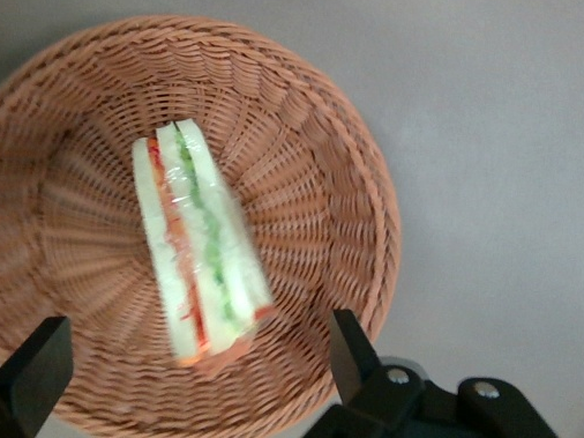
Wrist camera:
Query: The sandwich at x=200, y=247: how long? Use a full sentence.
Result: In the real world, the longest dimension of the sandwich at x=200, y=247 is about 15.0cm.
Query: Set the gripper width for the sandwich at x=200, y=247: how wide is it? Tell me briefly.
Result: For the sandwich at x=200, y=247, the width is 5.7cm.
Query: Which is the closer of the two, the basket at x=356, y=172 or the sandwich at x=200, y=247? Use a full sentence.
Result: When the basket at x=356, y=172 and the sandwich at x=200, y=247 are compared by distance to the camera, the closer is the sandwich.
Query: How long would a straight line from the sandwich at x=200, y=247 to the basket at x=356, y=172 be? Tell me briefly.
Result: The sandwich at x=200, y=247 and the basket at x=356, y=172 are 10.8cm apart.
